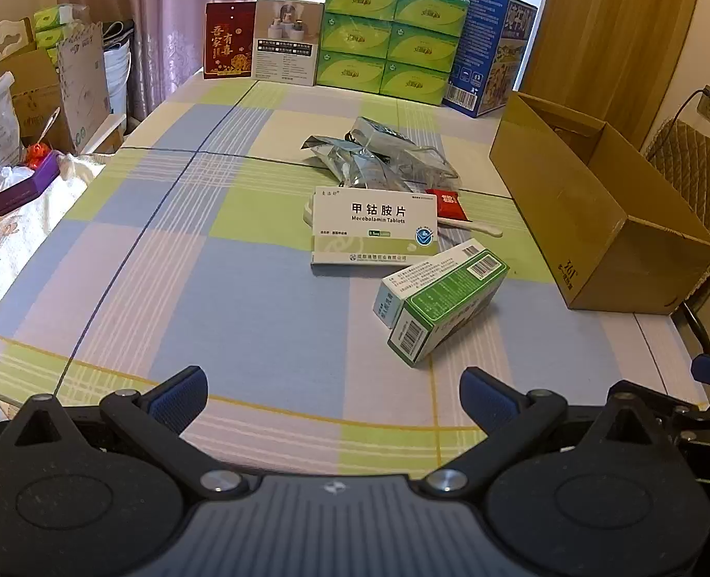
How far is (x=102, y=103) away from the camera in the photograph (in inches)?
43.32

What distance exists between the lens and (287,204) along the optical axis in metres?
0.426

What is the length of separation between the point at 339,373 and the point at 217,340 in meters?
0.099

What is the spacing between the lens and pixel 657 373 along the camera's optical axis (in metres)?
0.337

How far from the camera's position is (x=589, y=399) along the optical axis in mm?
305

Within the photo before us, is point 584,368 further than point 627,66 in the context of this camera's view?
No

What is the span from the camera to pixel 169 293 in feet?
1.019

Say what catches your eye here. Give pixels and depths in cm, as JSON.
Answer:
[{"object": "green medicine box", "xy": [448, 304], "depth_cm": 28.0}, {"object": "white tablet box", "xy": [376, 227], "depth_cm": 35.3}, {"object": "open cardboard box", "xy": [601, 216], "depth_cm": 32.9}, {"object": "blue milk carton", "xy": [492, 51], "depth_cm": 61.1}, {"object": "checked counter", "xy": [238, 278], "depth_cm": 33.8}, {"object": "small red packet", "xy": [448, 202], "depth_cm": 44.7}]

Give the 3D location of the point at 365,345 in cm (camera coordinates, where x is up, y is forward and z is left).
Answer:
(-4.6, 31.2, -0.9)

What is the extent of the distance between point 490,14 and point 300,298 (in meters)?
0.651

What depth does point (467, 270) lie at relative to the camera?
0.311 meters

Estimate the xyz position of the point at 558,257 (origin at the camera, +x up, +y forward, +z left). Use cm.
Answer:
(3.4, 40.9, -23.8)

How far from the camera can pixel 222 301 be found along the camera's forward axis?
0.316 m

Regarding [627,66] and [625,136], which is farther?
[625,136]

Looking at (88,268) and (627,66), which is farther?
(627,66)

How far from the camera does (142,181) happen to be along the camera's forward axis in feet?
1.368

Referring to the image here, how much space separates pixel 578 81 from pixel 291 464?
1051 mm

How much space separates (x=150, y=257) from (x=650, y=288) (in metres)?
0.551
